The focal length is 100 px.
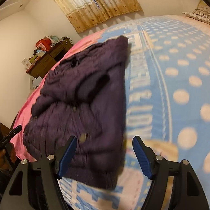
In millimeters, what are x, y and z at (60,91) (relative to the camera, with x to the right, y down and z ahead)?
(-120, -39, 250)

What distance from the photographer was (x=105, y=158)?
0.121m

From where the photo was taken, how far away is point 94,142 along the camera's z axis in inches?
5.63

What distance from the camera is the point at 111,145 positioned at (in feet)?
0.418

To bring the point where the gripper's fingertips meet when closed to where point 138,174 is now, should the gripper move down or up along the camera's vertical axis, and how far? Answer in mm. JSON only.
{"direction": "down", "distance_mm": 52}

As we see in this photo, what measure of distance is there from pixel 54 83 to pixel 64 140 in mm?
205

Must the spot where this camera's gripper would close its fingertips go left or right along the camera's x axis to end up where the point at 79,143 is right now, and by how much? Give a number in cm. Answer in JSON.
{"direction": "left", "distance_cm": 4.3}

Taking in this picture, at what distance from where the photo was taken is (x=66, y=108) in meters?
0.241

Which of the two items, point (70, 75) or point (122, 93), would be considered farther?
point (70, 75)

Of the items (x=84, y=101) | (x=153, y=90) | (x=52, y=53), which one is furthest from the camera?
(x=52, y=53)

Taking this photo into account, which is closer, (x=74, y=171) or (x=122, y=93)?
(x=74, y=171)

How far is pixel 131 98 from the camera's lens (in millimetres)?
192

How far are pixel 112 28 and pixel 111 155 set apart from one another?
112.8cm

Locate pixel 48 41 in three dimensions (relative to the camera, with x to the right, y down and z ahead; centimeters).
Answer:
(-128.7, -149.1, 169.6)

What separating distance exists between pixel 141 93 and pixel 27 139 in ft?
1.319

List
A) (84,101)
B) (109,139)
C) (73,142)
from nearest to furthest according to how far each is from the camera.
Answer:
(73,142) < (109,139) < (84,101)

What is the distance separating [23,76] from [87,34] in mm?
1624

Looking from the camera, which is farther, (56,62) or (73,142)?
(56,62)

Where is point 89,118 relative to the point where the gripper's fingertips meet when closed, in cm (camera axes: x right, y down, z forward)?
(-2.7, -1.9, 5.3)

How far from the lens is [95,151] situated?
0.132 meters

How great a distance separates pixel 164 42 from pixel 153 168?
39.7cm

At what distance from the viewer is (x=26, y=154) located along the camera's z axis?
0.969 ft

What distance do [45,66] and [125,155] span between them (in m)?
1.857

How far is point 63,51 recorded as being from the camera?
1871mm

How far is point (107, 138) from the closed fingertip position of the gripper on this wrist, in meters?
0.011

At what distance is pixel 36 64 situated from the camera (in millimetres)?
1364

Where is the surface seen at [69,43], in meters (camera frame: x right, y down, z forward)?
(-0.825, -1.456, 1.923)
